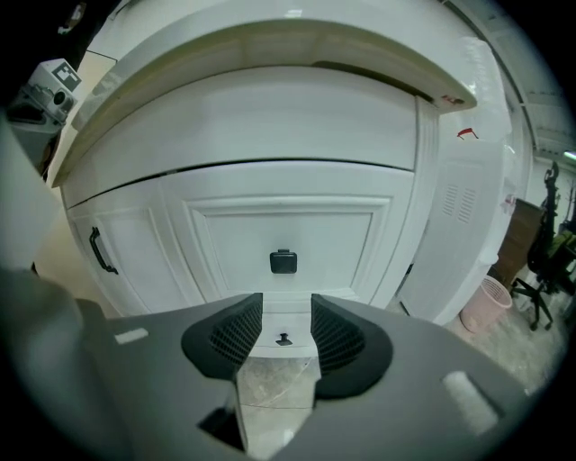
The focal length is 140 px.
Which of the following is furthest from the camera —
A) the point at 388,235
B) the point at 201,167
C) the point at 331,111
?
the point at 388,235

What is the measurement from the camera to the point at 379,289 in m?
0.22

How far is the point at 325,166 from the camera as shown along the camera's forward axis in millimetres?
129

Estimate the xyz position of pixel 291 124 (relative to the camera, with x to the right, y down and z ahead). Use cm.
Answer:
(0.6, -9.4, 10.6)

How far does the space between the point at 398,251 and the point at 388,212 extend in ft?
0.25

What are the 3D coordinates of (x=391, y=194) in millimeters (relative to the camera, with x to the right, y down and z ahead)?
(133, -41, 141)

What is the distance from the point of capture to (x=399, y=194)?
0.14 meters

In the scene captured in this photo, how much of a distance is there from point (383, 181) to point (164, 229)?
0.967 ft

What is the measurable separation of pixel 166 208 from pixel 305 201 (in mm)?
179

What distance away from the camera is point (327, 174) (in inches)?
5.31

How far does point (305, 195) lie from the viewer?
14.8 cm

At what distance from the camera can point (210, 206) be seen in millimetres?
156

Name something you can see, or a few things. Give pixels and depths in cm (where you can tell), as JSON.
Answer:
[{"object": "cabinet", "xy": [388, 216], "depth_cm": 15.5}, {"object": "drawer", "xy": [235, 237]}, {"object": "smaller knob", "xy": [283, 338]}]

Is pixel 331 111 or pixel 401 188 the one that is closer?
pixel 331 111

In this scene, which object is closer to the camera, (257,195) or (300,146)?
(300,146)

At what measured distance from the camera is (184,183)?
139 millimetres

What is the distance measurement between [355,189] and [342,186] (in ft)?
0.05

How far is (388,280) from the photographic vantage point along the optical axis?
20.7cm
